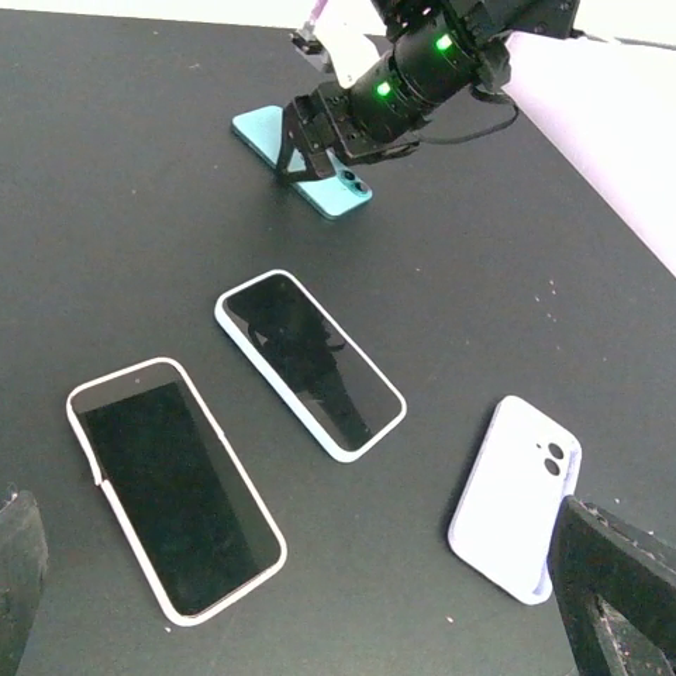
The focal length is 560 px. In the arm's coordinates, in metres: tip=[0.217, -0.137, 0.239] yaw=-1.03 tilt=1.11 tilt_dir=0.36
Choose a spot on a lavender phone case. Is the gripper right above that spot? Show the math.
Lavender phone case: pixel (517, 496)
Going straight down, the gripper lands at: (139, 669)
Error right in the picture ≈ 0.252 m
Error up in the picture ≈ 0.120 m
Picture right, in the arm's axes = (cos(yaw), sin(yaw)) = (cos(-1.03), sin(-1.03)) = (0.515, -0.857)
Picture up, in the arm's axes = (-sin(yaw), cos(yaw)) = (0.857, 0.515)
Move = error right × picture right + error up × picture up = 0.252 × (0.515, -0.857) + 0.120 × (0.857, 0.515) = (0.233, -0.154) m
New position = tip + move = (0.217, -0.137) + (0.233, -0.154) = (0.450, -0.291) m
Distance to move = √(0.233² + (-0.154)²) = 0.279 m
Lined up (within 0.02 m)? 0.279 ≥ 0.02, so no
